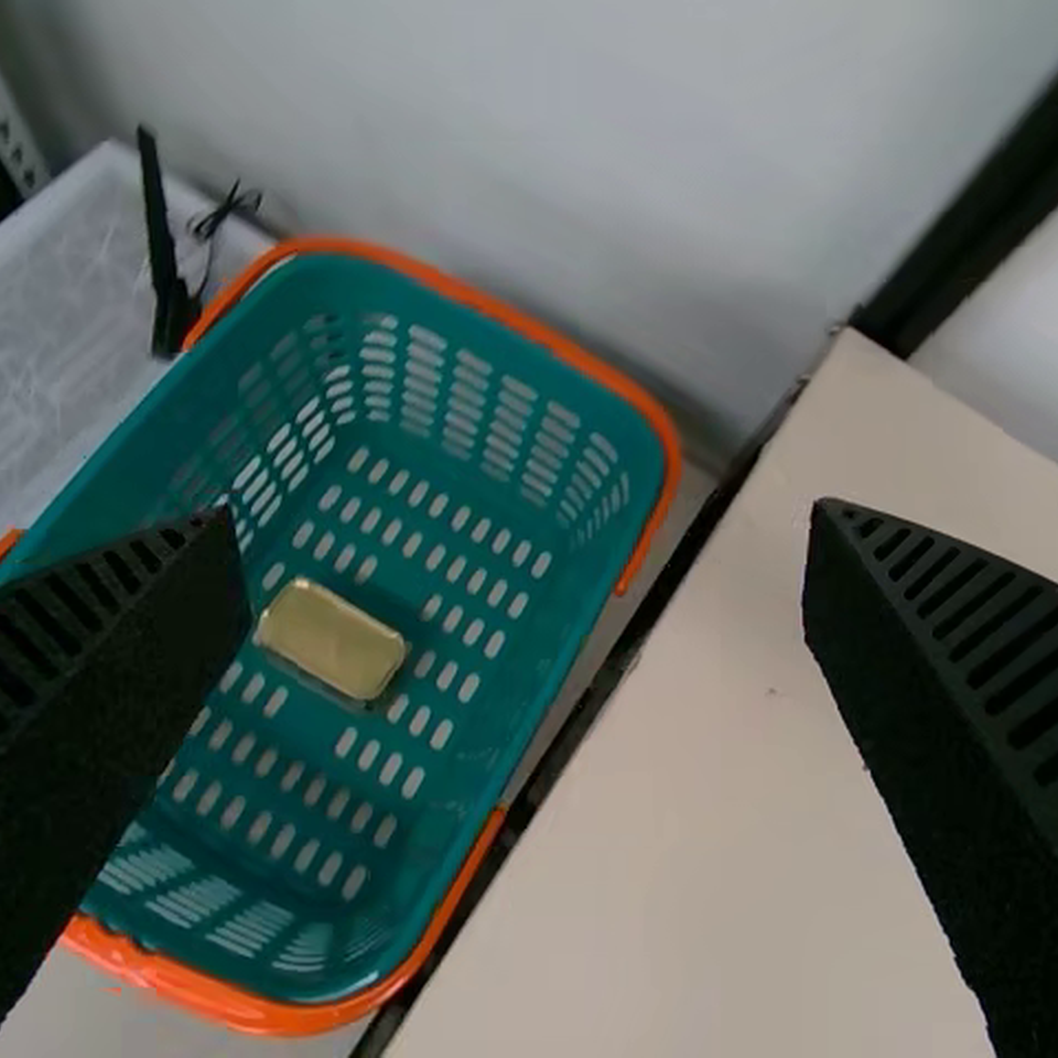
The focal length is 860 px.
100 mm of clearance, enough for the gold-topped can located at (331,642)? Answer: yes
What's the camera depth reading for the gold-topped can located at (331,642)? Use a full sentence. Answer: The depth of the gold-topped can located at (331,642) is 560 mm.
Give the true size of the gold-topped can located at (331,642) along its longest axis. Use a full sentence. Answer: The estimated length of the gold-topped can located at (331,642) is 94 mm.
